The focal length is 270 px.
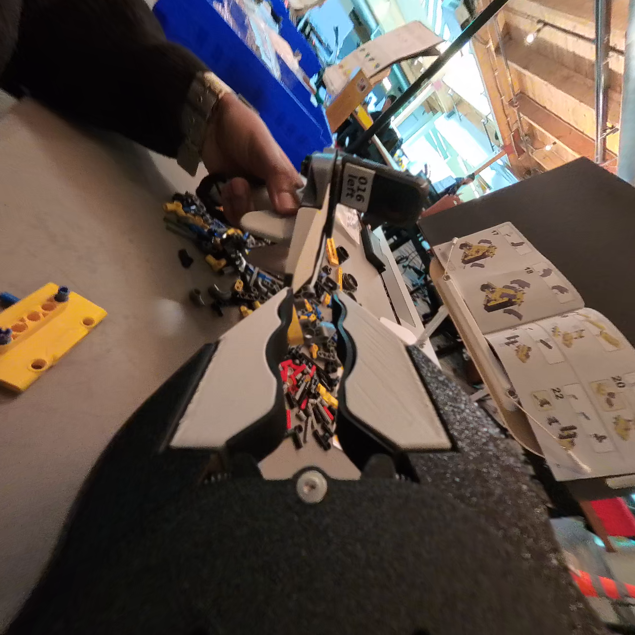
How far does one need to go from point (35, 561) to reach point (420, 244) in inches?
96.16

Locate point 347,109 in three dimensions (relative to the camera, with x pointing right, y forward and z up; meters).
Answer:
(0.091, 0.808, 0.631)

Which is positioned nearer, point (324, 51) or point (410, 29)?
point (410, 29)

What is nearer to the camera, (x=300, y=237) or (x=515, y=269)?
(x=300, y=237)

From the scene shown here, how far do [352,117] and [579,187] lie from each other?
448.8cm

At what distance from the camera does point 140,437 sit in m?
0.07

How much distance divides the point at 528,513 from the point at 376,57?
155.6cm

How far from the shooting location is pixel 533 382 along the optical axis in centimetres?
31.6

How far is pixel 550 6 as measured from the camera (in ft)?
11.36

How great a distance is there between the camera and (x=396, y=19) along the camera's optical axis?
4549 mm

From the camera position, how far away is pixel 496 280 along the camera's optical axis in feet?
1.31

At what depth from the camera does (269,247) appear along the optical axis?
8.78 inches

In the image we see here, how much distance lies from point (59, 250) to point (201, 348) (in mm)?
157

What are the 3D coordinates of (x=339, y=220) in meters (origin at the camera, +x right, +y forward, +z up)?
(0.049, 0.585, 0.214)

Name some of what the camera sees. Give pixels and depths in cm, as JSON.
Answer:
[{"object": "open instruction booklet", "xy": [532, 343], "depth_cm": 33.3}, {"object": "grey table", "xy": [103, 223], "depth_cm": 20.2}]

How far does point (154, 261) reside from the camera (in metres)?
0.22

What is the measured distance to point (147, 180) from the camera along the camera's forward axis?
0.836ft

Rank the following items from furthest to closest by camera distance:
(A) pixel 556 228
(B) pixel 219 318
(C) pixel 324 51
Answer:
(C) pixel 324 51 → (A) pixel 556 228 → (B) pixel 219 318
